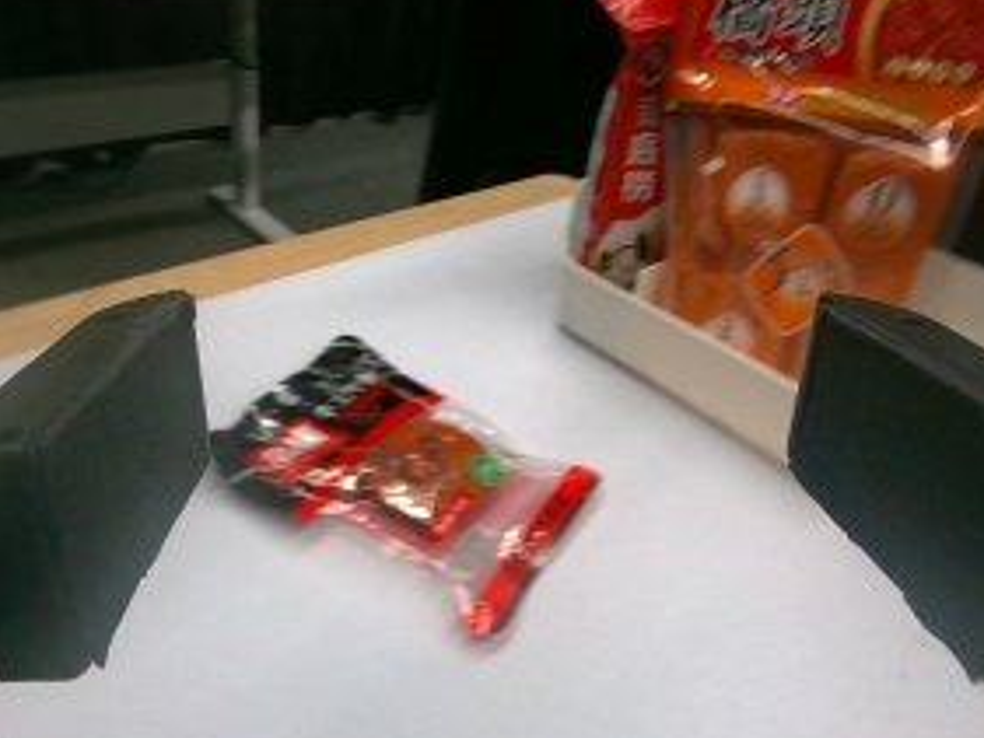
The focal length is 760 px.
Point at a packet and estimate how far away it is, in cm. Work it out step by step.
Location: (355, 449)
Edge pixels: (270, 392), (545, 560)
Size in the image = √((545 − 270)² + (560 − 392)²) = 322 px
Actual size ≈ 15.4 cm
Distance = focal length × actual size / size in the image = 760 × 15.4 / 322 = 36.3 cm
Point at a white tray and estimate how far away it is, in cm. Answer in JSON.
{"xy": [971, 299], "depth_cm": 41.4}
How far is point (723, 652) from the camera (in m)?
0.301
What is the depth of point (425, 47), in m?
2.654
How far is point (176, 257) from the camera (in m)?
1.796
